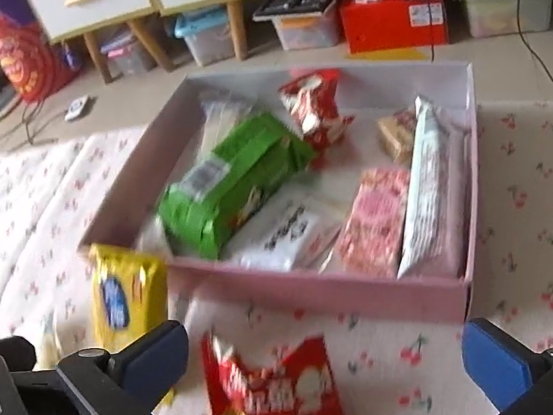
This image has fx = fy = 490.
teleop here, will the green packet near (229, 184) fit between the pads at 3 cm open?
no
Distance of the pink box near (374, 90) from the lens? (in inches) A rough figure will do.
approx. 15 in
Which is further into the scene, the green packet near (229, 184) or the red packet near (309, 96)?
the red packet
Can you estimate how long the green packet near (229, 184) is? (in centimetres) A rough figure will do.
approx. 11 cm
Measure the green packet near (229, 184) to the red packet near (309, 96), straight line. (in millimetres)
approx. 103 mm
